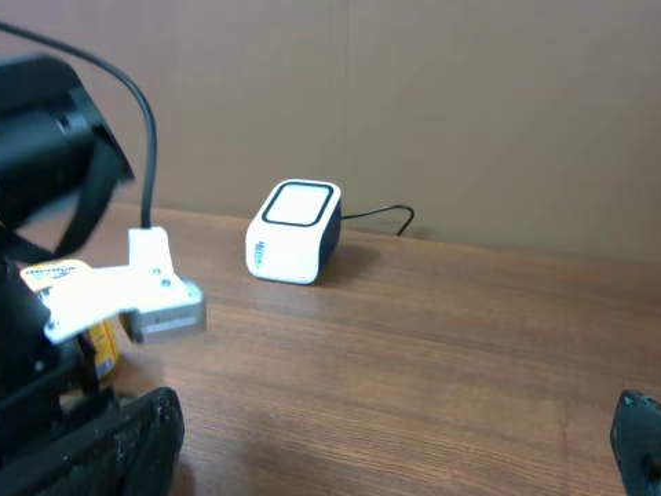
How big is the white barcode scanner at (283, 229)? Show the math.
Real size ≈ 10.5 cm
Edge pixels: (250, 225), (339, 236)
Apparent size = √((339 − 250)² + (236 − 225)²) = 90 px
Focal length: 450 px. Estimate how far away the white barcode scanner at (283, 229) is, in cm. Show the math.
Depth = focal length × real size / apparent size = 450 × 10.5 / 90 = 52.5 cm
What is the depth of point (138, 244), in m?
0.28
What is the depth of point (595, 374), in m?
0.40
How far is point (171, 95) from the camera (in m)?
0.66
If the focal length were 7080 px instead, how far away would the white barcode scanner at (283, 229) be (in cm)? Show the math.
Depth = focal length × real size / apparent size = 7080 × 10.5 / 90 = 826.0 cm
